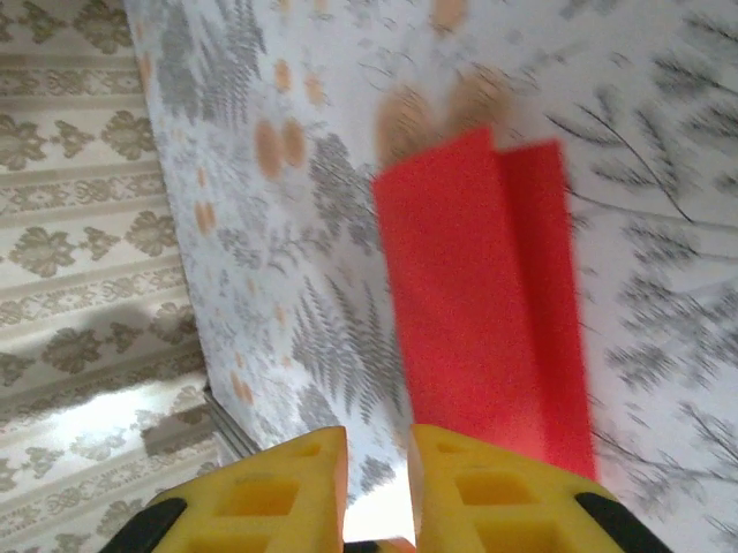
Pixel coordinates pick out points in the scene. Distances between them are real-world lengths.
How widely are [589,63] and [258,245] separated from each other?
0.291m

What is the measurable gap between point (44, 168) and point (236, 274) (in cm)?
36.3

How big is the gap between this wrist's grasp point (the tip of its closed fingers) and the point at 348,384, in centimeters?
20.7

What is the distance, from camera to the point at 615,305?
0.137 meters

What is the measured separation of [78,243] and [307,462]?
0.675 m

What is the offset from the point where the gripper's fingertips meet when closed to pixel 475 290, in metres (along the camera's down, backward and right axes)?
(-0.030, -0.075, 0.037)

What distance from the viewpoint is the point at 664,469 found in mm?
136

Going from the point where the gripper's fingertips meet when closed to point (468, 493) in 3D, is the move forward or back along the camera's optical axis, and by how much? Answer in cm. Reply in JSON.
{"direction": "back", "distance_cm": 2.2}

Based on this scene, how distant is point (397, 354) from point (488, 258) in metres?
0.099

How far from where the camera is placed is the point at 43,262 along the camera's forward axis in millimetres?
595

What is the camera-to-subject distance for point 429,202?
17.7cm

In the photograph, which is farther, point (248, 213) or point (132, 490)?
point (132, 490)

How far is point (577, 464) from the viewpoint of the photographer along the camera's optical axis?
15.9cm

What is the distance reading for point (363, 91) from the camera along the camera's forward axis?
211mm

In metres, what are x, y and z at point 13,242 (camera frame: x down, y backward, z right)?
(-0.043, -0.575, -0.464)

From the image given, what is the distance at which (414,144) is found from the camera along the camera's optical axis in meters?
0.192

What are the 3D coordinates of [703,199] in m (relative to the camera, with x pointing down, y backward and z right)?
(-0.019, -0.112, 0.083)

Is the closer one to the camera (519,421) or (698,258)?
(698,258)

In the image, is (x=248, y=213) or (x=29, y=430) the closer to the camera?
(x=248, y=213)

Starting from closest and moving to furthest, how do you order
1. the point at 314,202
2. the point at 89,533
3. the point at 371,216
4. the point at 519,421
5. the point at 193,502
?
the point at 193,502 < the point at 519,421 < the point at 371,216 < the point at 314,202 < the point at 89,533

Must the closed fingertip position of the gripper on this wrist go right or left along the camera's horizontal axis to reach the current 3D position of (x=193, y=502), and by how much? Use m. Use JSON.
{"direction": "left", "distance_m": 0.026}

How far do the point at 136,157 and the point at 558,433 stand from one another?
67.2 centimetres

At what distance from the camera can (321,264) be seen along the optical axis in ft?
0.947

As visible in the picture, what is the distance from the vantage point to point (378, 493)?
0.300 metres

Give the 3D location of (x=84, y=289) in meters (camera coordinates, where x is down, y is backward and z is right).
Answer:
(0.019, -0.625, -0.403)

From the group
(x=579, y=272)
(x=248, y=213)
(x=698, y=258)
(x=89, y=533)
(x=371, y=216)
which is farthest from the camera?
(x=89, y=533)

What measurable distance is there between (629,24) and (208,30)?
1.087 ft
